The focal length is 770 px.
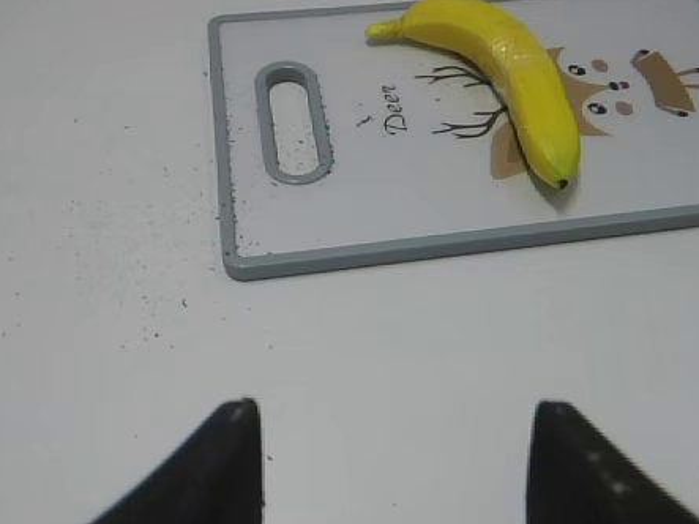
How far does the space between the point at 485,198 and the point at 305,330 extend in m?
0.131

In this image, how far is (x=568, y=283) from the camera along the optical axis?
16.02 inches

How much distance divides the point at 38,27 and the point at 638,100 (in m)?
0.413

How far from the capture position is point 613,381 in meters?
0.371

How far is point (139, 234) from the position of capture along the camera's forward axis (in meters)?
0.439

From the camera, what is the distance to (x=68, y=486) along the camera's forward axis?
0.351 metres

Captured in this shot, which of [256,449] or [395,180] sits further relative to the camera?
[395,180]

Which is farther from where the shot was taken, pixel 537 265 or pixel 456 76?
pixel 456 76

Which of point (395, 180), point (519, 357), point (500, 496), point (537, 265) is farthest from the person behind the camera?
point (395, 180)

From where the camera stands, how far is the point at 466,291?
407 mm

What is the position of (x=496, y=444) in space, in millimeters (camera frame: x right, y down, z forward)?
(67, 83, 354)

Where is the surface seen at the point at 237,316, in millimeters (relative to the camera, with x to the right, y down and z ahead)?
(-58, 28, 403)

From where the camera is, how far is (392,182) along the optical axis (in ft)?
1.481

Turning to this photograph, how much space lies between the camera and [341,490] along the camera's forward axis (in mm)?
344

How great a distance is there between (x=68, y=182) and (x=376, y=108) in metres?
0.191

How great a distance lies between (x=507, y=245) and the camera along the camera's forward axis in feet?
1.392

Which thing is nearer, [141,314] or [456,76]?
[141,314]

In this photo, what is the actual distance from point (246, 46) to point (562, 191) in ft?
0.781

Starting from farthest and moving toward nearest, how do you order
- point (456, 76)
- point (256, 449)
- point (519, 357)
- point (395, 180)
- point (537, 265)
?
1. point (456, 76)
2. point (395, 180)
3. point (537, 265)
4. point (519, 357)
5. point (256, 449)

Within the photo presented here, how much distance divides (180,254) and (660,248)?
0.263m

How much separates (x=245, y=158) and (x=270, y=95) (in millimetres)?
60

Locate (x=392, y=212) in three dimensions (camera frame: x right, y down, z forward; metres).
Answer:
(0.024, -0.028, 0.437)

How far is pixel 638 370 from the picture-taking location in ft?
1.229
